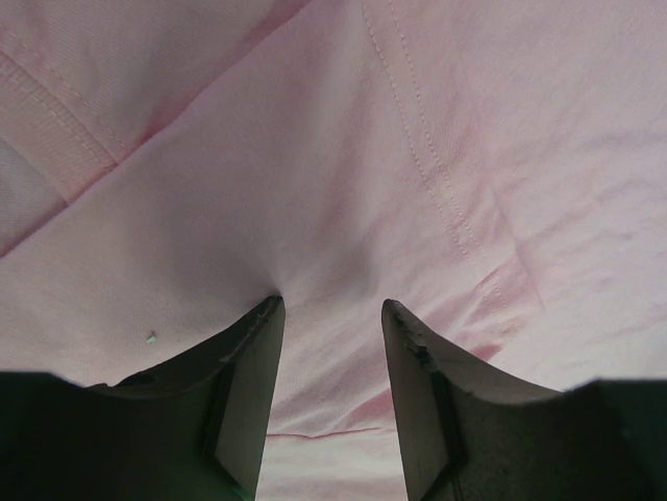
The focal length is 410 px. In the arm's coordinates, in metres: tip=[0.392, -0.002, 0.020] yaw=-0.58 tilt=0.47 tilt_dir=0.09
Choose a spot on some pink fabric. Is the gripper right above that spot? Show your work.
Pink fabric: pixel (452, 157)
Spot straight below the gripper: (322, 294)
Gap right in the image ≈ 0.049 m
Gap up in the image ≈ 0.049 m
Image right, in the arm's axes = (cos(yaw), sin(yaw)) = (cos(-0.58), sin(-0.58)) = (0.836, -0.548)
Image up, in the arm's axes = (-sin(yaw), cos(yaw)) = (0.548, 0.836)
Move = gap right × image right + gap up × image up = 0.049 × (0.836, -0.548) + 0.049 × (0.548, 0.836) = (0.068, 0.014) m
New position = tip + move = (0.392, -0.002) + (0.068, 0.014) = (0.460, 0.012) m
Length of the move = √(0.068² + 0.014²) = 0.069 m
Lined up (within 0.02 m)? 0.069 ≥ 0.02, so no
